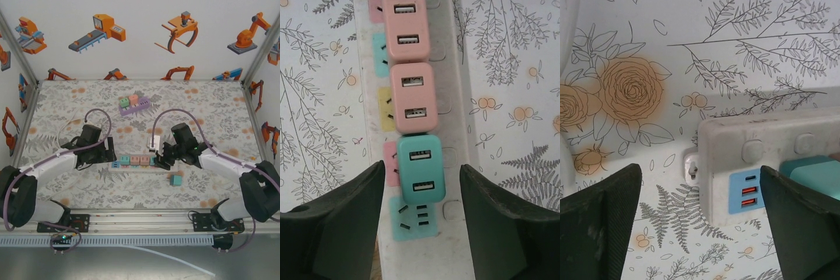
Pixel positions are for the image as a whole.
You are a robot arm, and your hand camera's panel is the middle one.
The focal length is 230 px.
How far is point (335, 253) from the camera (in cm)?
7.0
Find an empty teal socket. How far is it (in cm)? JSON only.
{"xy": [415, 218], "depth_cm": 17.6}
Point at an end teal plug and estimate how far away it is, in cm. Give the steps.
Pixel: (421, 169)
Edge pixels: (418, 135), (424, 203)
Apparent size = √((424 − 418)² + (203 − 135)²) = 68 px
True size ≈ 4.0 cm
Distance = focal length × true size / apparent size = 230 × 4.0 / 68 = 13.5 cm
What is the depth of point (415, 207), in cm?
17.6
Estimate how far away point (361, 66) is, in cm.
17.4
